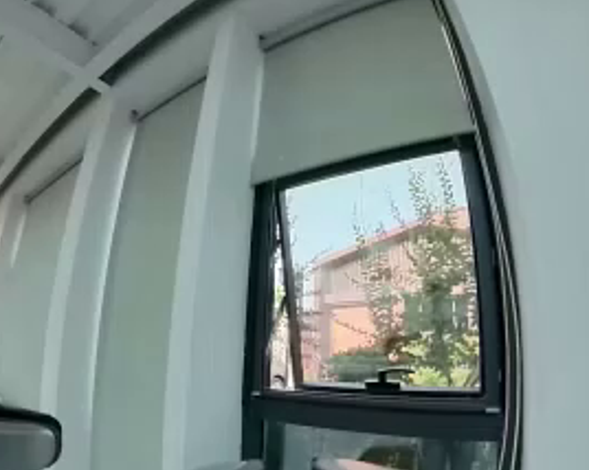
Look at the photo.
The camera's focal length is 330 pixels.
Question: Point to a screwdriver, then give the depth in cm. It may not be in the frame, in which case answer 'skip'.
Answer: skip

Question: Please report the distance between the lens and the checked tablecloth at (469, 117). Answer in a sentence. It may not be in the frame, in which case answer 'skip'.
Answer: skip

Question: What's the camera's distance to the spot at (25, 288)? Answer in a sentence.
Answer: The z-distance from the camera to the spot at (25, 288) is 209 cm.

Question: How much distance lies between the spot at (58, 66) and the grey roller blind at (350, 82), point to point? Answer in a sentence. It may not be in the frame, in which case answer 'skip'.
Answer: The spot at (58, 66) and the grey roller blind at (350, 82) are 165 cm apart.

